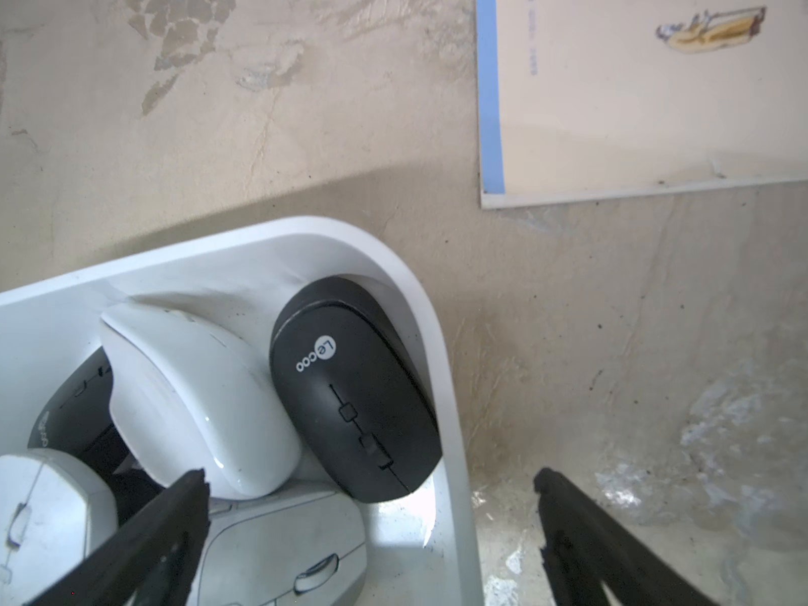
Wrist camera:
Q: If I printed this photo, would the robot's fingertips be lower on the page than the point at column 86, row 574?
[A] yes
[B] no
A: B
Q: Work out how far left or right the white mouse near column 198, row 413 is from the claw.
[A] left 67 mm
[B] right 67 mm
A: A
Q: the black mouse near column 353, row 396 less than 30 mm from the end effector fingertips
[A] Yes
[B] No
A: B
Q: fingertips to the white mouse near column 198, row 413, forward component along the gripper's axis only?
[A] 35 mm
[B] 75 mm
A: A
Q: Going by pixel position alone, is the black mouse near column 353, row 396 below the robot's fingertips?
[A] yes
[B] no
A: B
